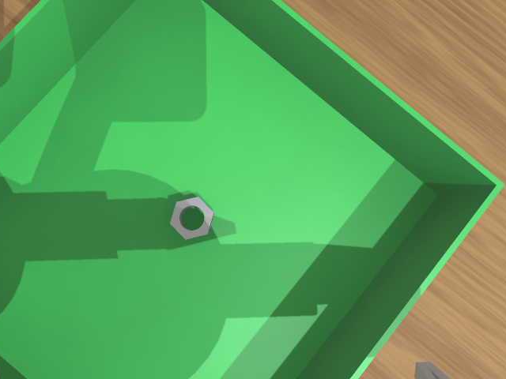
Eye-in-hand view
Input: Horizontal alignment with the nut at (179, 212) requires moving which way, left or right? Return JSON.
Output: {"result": "left"}
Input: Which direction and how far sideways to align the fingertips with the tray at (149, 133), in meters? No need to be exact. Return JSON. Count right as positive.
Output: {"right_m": -0.03}
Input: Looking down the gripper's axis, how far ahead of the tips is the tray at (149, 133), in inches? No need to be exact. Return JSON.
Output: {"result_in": 4}
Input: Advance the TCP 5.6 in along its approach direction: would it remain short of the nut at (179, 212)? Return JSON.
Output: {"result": false}
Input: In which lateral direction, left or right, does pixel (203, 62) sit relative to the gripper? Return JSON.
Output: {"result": "left"}
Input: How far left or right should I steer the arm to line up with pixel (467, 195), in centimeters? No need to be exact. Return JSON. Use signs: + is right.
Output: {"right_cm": 9}
